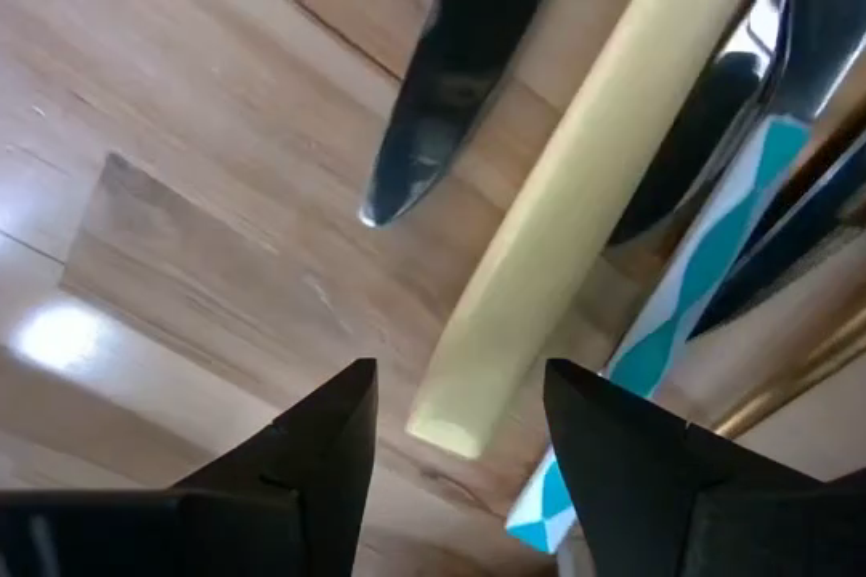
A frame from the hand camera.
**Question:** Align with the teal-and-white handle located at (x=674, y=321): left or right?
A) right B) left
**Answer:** A

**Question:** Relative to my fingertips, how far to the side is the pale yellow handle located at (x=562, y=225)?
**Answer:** Right: 0.6 in

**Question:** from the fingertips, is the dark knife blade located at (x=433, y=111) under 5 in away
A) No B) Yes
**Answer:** B

